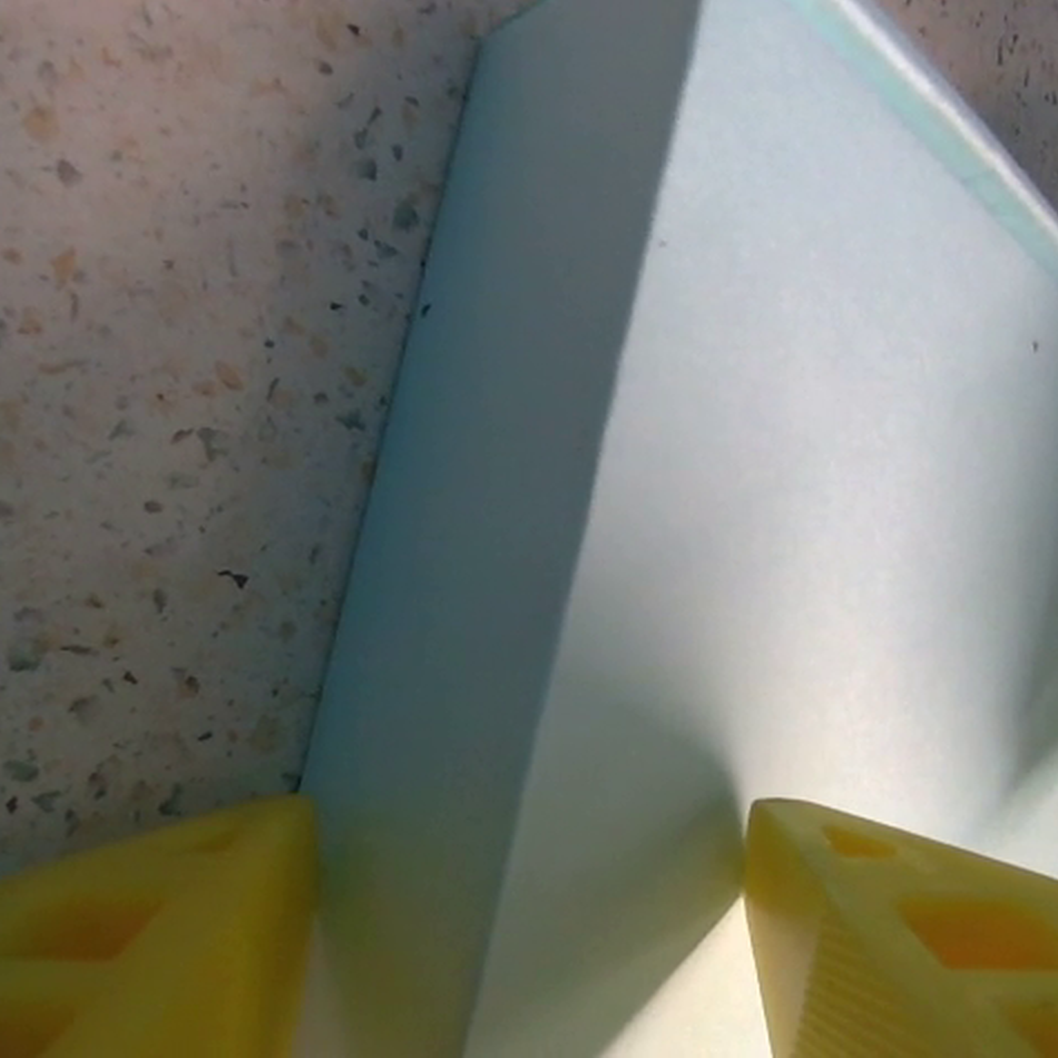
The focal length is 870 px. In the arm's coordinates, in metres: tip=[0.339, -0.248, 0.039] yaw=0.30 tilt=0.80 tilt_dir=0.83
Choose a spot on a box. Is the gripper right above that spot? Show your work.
Box: pixel (742, 502)
Going straight down, the gripper lands at: (530, 840)
Error right in the picture ≈ 0.014 m
Error up in the picture ≈ 0.036 m
Picture right, in the arm's axes = (cos(yaw), sin(yaw)) = (cos(0.30), sin(0.30)) = (0.955, 0.296)
Picture up, in the arm's axes = (-sin(yaw), cos(yaw)) = (-0.296, 0.955)
Move = error right × picture right + error up × picture up = 0.014 × (0.955, 0.296) + 0.036 × (-0.296, 0.955) = (0.003, 0.039) m
Target = tip + move = (0.339, -0.248) + (0.003, 0.039) = (0.342, -0.209) m
Distance to move = √(0.003² + 0.039²) = 0.039 m
Lined up (within 0.02 m)? 0.039 ≥ 0.02, so no
